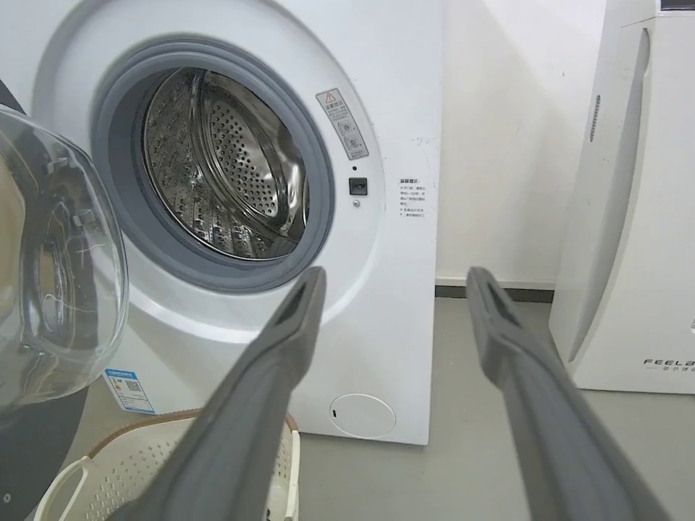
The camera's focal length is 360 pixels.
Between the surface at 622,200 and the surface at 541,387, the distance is 61.3 centimeters.
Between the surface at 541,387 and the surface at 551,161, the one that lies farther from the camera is the surface at 551,161.
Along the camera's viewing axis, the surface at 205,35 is 40.3 centimeters out.
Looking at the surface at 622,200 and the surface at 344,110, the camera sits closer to the surface at 344,110.
